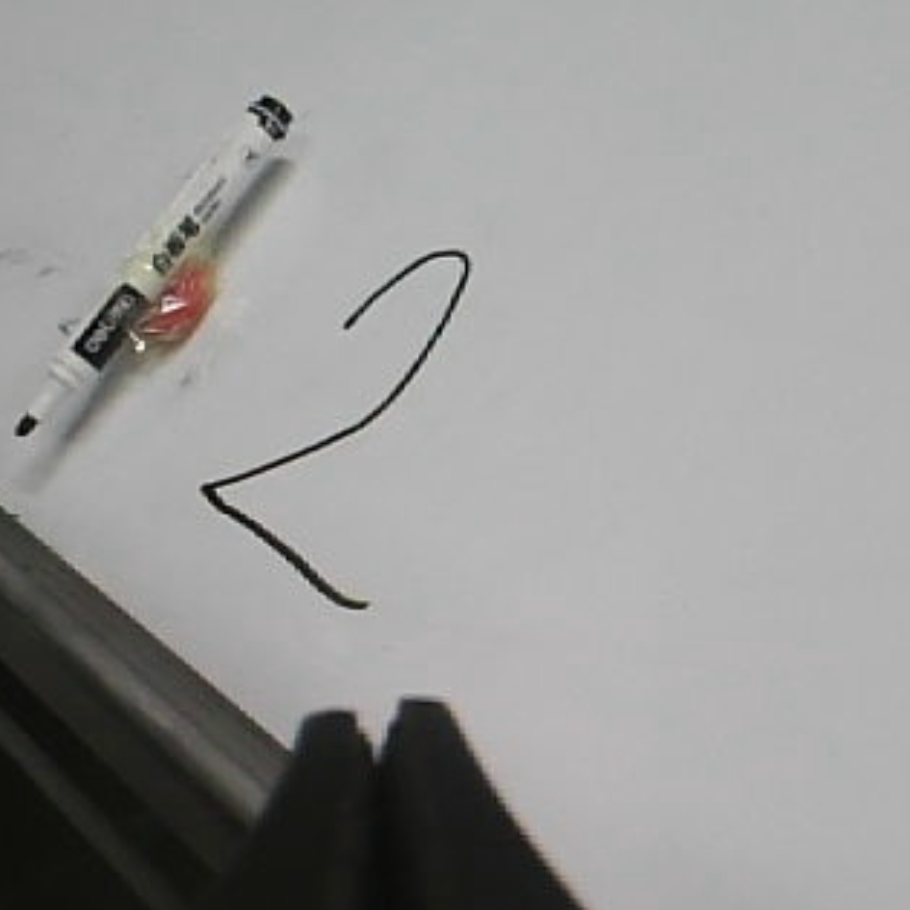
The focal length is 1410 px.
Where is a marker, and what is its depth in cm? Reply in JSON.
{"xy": [218, 183], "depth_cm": 45.9}
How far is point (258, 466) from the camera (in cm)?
41.7
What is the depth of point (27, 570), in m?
0.439
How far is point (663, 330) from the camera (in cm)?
37.2
